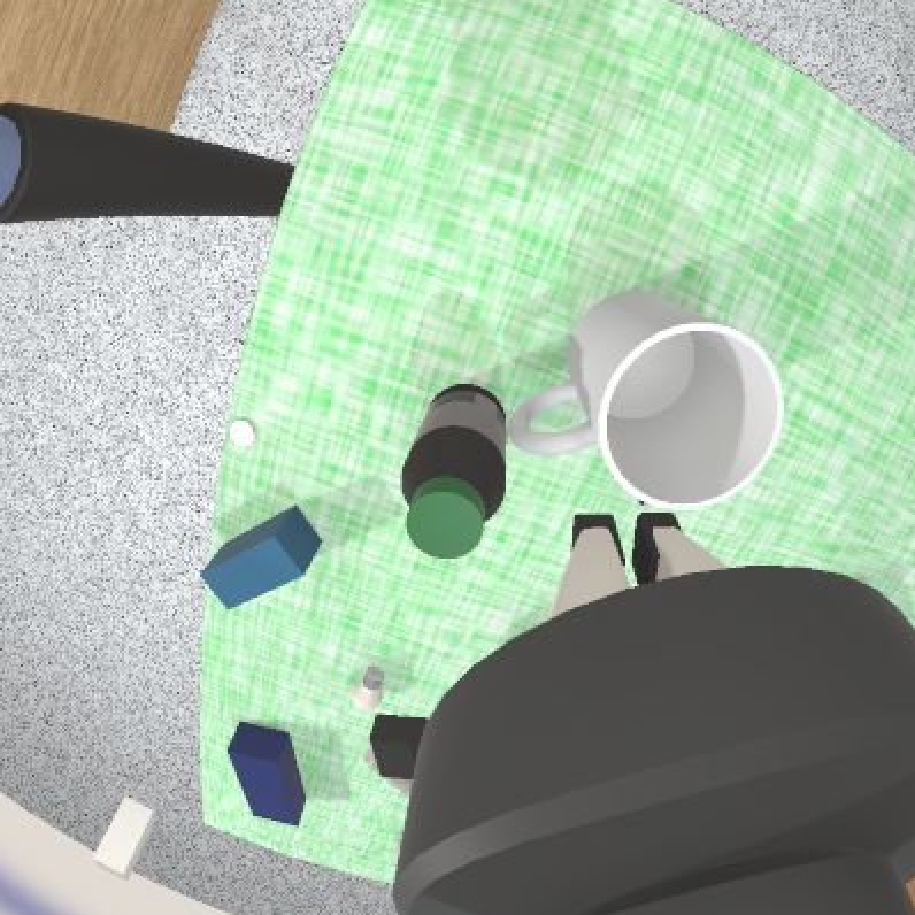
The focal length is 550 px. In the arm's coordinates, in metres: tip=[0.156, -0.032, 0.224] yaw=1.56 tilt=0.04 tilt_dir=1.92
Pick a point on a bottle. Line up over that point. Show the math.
Bottle: pixel (456, 472)
Going straight down, the gripper lands at: (557, 363)
Gap right in the picture ≈ -0.049 m
Gap up in the picture ≈ -0.020 m
Picture right, in the arm's axes = (cos(yaw), sin(yaw)) = (cos(1.56), sin(1.56)) = (0.011, 1.000)
Picture up, in the arm's axes = (-sin(yaw), cos(yaw)) = (-1.000, 0.011)
Move = gap right · picture right + gap up · picture up = -0.049 · (0.011, 1.000) + (-0.020) · (-1.000, 0.011) = (0.019, -0.049) m
New position = tip + move = (0.156, -0.032) + (0.019, -0.049) = (0.175, -0.081) m
Distance to move = √(0.019² + (-0.049)²) = 0.053 m
Lined up before moving (within 0.02 m)? 0.053 ≥ 0.02, so no
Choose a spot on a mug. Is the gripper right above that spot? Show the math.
Mug: pixel (665, 401)
Going straight down, the gripper lands at: (557, 363)
Gap right in the picture ≈ 0.064 m
Gap up in the picture ≈ -0.020 m
Picture right, in the arm's axes = (cos(yaw), sin(yaw)) = (cos(1.56), sin(1.56)) = (0.011, 1.000)
Picture up, in the arm's axes = (-sin(yaw), cos(yaw)) = (-1.000, 0.011)
Move = gap right · picture right + gap up · picture up = 0.064 · (0.011, 1.000) + (-0.020) · (-1.000, 0.011) = (0.021, 0.064) m
New position = tip + move = (0.156, -0.032) + (0.021, 0.064) = (0.177, 0.032) m
Distance to move = √(0.021² + 0.064²) = 0.067 m
Lined up (within 0.02 m)? 0.067 ≥ 0.02, so no
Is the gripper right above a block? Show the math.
Block: pixel (263, 559)
Going straight down, the gripper lands at: (557, 363)
Gap right in the picture ≈ -0.178 m
Gap up in the picture ≈ -0.109 m
Picture right, in the arm's axes = (cos(yaw), sin(yaw)) = (cos(1.56), sin(1.56)) = (0.011, 1.000)
Picture up, in the arm's axes = (-sin(yaw), cos(yaw)) = (-1.000, 0.011)
Move = gap right · picture right + gap up · picture up = -0.178 · (0.011, 1.000) + (-0.109) · (-1.000, 0.011) = (0.107, -0.179) m
New position = tip + move = (0.156, -0.032) + (0.107, -0.179) = (0.263, -0.211) m
Distance to move = √(0.107² + (-0.179)²) = 0.209 m
Lined up (within 0.02 m)? 0.209 ≥ 0.02, so no
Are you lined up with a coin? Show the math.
Coin: pixel (242, 433)
Going straight down, the gripper lands at: (557, 363)
Gap right in the picture ≈ -0.196 m
Gap up in the picture ≈ -0.041 m
Picture right, in the arm's axes = (cos(yaw), sin(yaw)) = (cos(1.56), sin(1.56)) = (0.011, 1.000)
Picture up, in the arm's axes = (-sin(yaw), cos(yaw)) = (-1.000, 0.011)
Move = gap right · picture right + gap up · picture up = -0.196 · (0.011, 1.000) + (-0.041) · (-1.000, 0.011) = (0.039, -0.196) m
New position = tip + move = (0.156, -0.032) + (0.039, -0.196) = (0.195, -0.228) m
Distance to move = √(0.039² + (-0.196)²) = 0.200 m
Lined up (within 0.02 m)? 0.200 ≥ 0.02, so no
